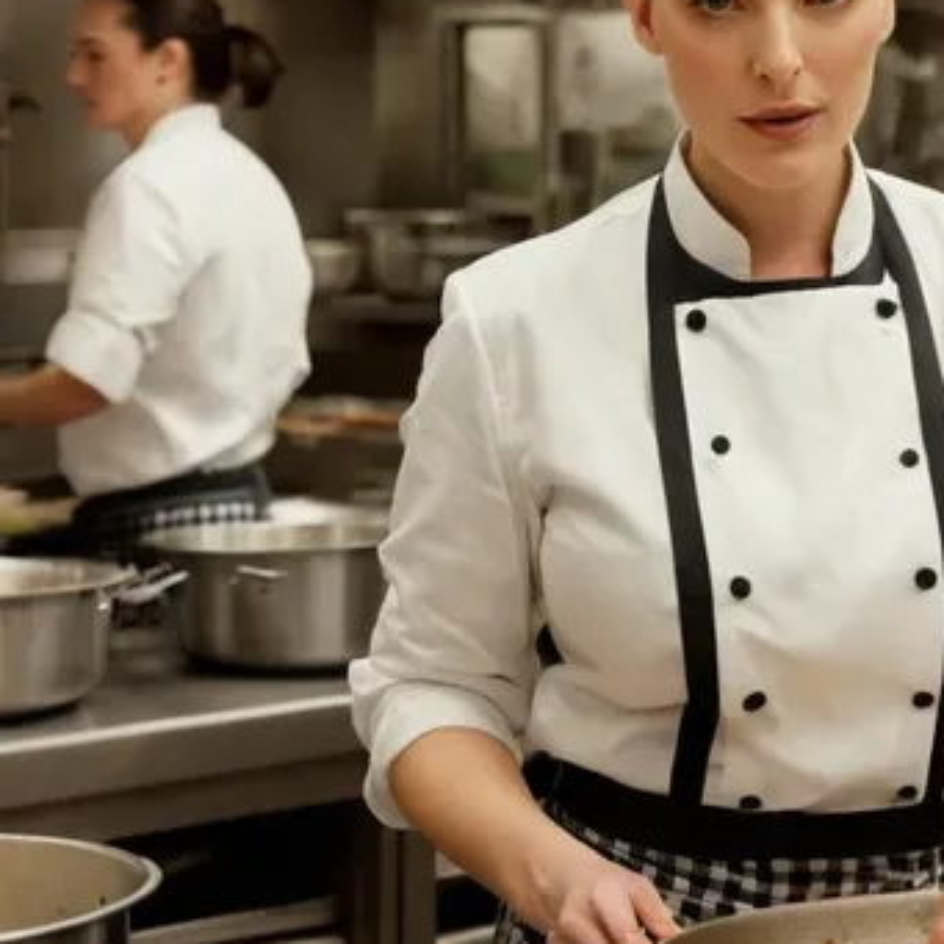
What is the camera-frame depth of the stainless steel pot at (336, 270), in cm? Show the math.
Edge pixels: (308, 258), (361, 258)
Real size across the line of sight ~ 10.3 cm
Size in the image = 361 - 308 = 53 px
Focal length ~ 2680 px
Depth = focal length * real size / size in the image = 2680 * 10.3 / 53 = 520.8 cm
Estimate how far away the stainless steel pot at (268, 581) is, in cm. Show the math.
Edge pixels: (150, 547), (379, 547)
Real size across the line of sight ~ 29.0 cm
Size in the image = 379 - 150 = 229 px
Depth = focal length * real size / size in the image = 2680 * 29.0 / 229 = 339.4 cm
